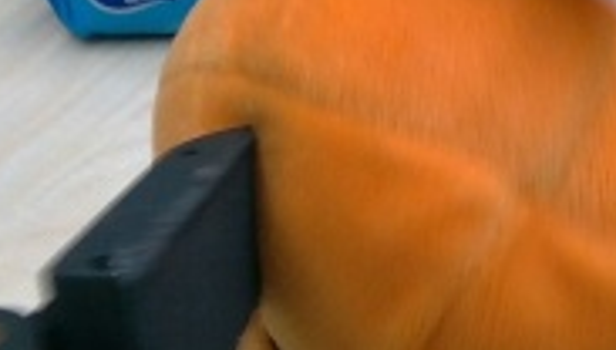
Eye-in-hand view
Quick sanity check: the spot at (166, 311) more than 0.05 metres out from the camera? Yes.
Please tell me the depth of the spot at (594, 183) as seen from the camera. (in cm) Approximately 7 centimetres.
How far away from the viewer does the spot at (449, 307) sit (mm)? Approximately 78 millimetres.
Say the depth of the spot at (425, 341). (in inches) Approximately 3 inches.
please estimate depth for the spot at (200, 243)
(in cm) Approximately 8 centimetres.
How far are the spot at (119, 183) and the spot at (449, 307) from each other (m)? Approximately 0.18 metres.
